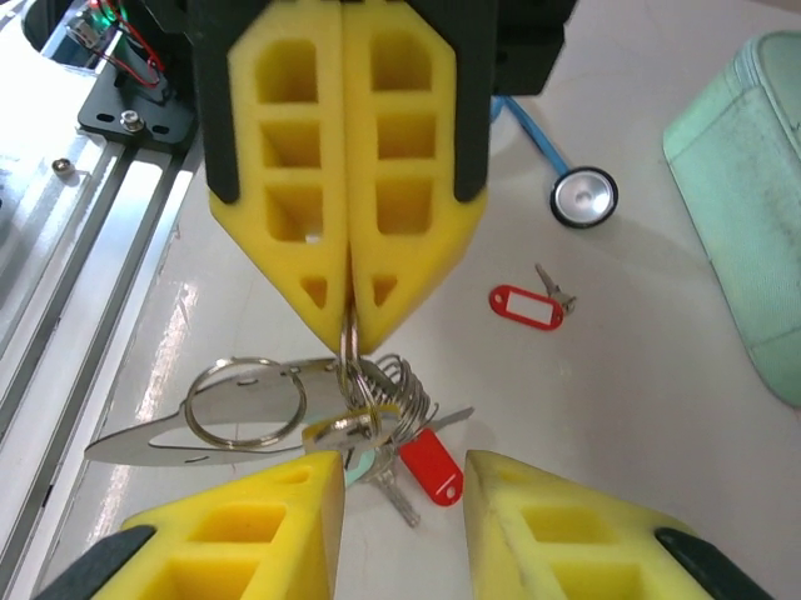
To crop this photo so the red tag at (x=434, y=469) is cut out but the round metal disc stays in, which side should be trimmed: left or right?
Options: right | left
left
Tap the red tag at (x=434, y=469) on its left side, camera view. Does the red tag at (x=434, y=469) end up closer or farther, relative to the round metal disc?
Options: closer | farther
closer
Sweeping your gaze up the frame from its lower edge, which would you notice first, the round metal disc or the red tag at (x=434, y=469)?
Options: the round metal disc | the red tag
the red tag
